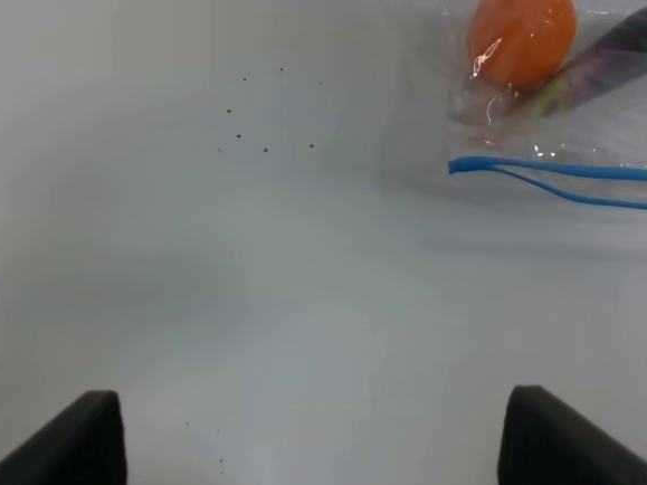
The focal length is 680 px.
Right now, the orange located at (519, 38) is 32.2 cm from the gripper tips.
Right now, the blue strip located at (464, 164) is 29.5 cm from the gripper tips.
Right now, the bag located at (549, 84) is 34.3 cm from the gripper tips.
